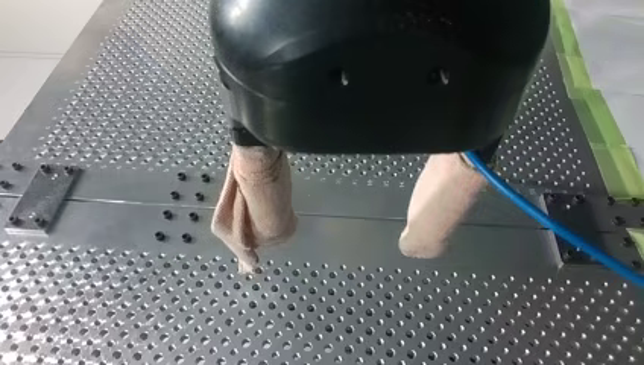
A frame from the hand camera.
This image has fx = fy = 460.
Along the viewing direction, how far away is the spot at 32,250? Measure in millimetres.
About 513 mm
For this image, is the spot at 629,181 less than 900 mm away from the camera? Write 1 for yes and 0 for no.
1
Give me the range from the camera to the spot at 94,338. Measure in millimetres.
About 451 mm
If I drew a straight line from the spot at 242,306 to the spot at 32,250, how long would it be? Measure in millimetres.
About 248 mm
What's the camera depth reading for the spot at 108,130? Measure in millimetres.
About 633 mm
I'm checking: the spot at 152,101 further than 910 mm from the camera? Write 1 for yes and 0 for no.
0
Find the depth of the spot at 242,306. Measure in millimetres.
About 473 mm
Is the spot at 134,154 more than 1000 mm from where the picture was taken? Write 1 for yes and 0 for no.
0
